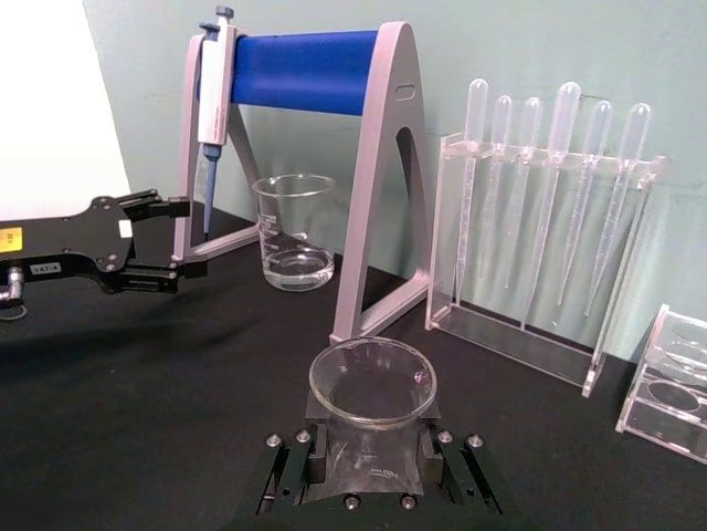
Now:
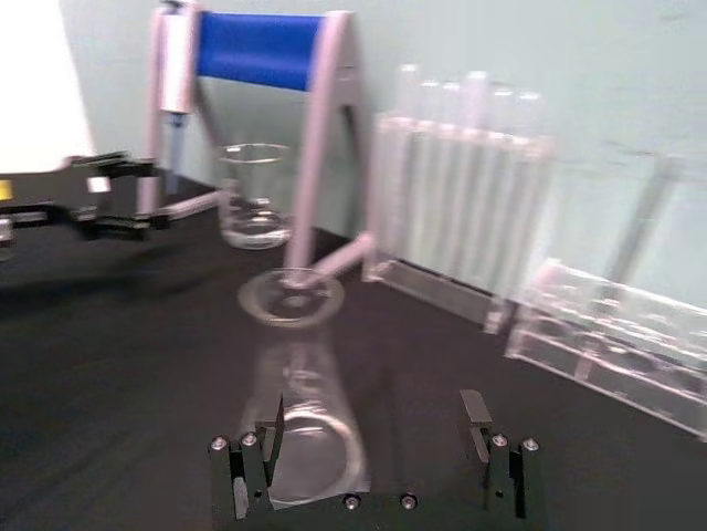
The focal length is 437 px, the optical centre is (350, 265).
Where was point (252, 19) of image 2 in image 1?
[294, 38]
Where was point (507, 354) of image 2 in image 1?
[614, 427]
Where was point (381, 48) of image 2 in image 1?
[439, 63]
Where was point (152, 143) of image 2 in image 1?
[186, 178]
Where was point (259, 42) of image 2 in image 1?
[302, 63]
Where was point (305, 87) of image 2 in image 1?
[359, 111]
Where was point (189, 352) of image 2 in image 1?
[225, 423]
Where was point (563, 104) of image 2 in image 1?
[677, 117]
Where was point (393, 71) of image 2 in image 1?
[454, 89]
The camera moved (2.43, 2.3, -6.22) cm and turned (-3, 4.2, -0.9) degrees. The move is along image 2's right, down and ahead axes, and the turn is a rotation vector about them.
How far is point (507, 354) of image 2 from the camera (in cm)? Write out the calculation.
Match in image 1: (614, 427)
Lens distortion: small
Corrected for the turn = (614, 427) rotated by (3, -4.2, 0.9) degrees = (566, 399)
Disparity in x = 566 - 507 = 59 px
Pixels from centre = 566 - 350 = 216 px
Depth = (focal length × move right - pixels from centre × move ahead) / disparity = (437 × 2.43 - 216 × (-6.22)) / 59 = (1061.91 - (-1343.52)) / 59 = 2405.43 / 59 = 40.8 cm
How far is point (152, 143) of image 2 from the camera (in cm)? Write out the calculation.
Match in image 1: (186, 178)
Lens distortion: small
Corrected for the turn = (186, 178) rotated by (3, -4.2, 0.9) degrees = (148, 148)
Disparity in y = 148 - 143 = 5 px, too small to triangulate
Estimated depth ≈ 55.4 cm
